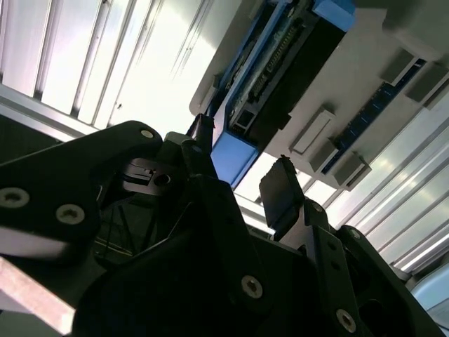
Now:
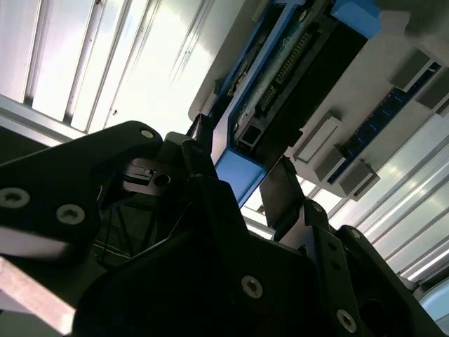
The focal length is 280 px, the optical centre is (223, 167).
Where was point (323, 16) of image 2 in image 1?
[306, 12]
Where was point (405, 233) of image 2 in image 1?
[398, 224]
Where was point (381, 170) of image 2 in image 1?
[373, 162]
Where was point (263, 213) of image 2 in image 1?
[261, 204]
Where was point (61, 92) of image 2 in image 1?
[69, 86]
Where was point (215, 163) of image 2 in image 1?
[213, 144]
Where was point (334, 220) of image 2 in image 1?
[329, 211]
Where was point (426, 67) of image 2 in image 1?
[413, 63]
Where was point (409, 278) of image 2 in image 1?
[402, 268]
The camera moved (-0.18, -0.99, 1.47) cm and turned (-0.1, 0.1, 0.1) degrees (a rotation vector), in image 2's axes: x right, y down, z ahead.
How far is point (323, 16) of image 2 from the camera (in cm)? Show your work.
Same point in image 1: (306, 12)
Lens distortion: small
Without the rotation = (306, 12) rotated by (0.1, -0.1, -0.1) degrees = (305, 11)
Shift in x = 305 − 323 = -18 px
Pixels from centre = 305 − 223 = 82 px
Depth = (focal length × move right − pixels from centre × move ahead) / shift = (280 × (-0.18) − 82 × 1.47) / (-18) = (-50.4 − 120.54) / (-18) = -170.94 / (-18) = 9.5 cm
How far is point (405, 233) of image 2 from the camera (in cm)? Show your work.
Same point in image 1: (398, 224)
Lens distortion: small
Without the rotation = (398, 224) rotated by (0.1, -0.1, -0.1) degrees = (397, 223)
Shift in y = 223 − 233 = -10 px
Pixels from centre = 223 − 167 = 56 px
Depth = (focal length × move down − pixels from centre × move ahead) / shift = (280 × (-0.99) − 56 × 1.47) / (-10) = (-277.2 − 82.32) / (-10) = -359.52 / (-10) = 36.0 cm
